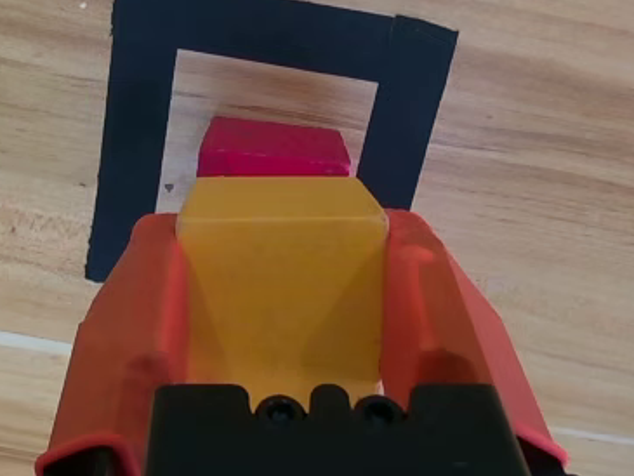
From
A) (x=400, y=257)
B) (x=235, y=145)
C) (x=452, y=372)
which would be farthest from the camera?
(x=235, y=145)

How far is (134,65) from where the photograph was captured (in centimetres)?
20.3

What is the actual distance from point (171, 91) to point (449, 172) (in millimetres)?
92

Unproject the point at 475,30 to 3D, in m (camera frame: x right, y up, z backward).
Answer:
(0.047, 0.062, -0.205)

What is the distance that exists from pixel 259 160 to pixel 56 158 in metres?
0.078

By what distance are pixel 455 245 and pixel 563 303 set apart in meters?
0.044

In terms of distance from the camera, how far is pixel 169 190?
21.9 cm

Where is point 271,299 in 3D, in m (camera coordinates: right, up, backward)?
(-0.009, -0.012, -0.136)

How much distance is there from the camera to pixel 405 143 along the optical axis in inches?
8.56

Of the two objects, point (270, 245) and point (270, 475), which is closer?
point (270, 475)

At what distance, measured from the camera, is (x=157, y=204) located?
22.0 centimetres

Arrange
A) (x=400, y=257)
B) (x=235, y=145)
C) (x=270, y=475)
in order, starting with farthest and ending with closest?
(x=235, y=145)
(x=400, y=257)
(x=270, y=475)

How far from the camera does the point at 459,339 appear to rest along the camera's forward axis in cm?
10.7

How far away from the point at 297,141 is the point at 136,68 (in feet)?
0.184

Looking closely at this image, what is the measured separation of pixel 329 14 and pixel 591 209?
0.107m

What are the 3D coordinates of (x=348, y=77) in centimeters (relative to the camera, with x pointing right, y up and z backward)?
(0.9, 4.9, -20.8)

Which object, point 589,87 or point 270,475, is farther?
point 589,87

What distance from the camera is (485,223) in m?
0.230

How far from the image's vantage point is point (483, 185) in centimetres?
22.5

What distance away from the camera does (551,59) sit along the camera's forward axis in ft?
0.690

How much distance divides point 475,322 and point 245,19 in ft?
0.417

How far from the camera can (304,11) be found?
200mm

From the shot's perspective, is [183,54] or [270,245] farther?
[183,54]
